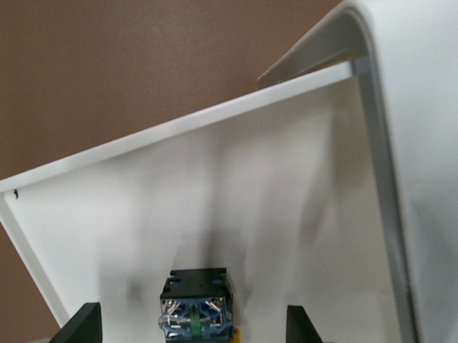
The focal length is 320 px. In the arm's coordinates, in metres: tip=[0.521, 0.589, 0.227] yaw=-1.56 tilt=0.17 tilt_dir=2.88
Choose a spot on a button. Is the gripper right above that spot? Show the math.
Button: pixel (196, 327)
Going straight down, the gripper lands at: (196, 311)
Error right in the image ≈ 0.001 m
Error up in the image ≈ -0.006 m
Image right, in the arm's axes = (cos(yaw), sin(yaw)) = (cos(-1.56), sin(-1.56)) = (0.011, -1.000)
Image up, in the arm's axes = (-sin(yaw), cos(yaw)) = (1.000, 0.011)
Move = error right × image right + error up × image up = 0.001 × (0.011, -1.000) + (-0.006) × (1.000, 0.011) = (-0.006, -0.001) m
Target = tip + move = (0.521, 0.589) + (-0.006, -0.001) = (0.515, 0.588) m
Length of the move = √((-0.006)² + (-0.001)²) = 0.006 m
Lined up (within 0.02 m)? 0.006 < 0.02, so yes
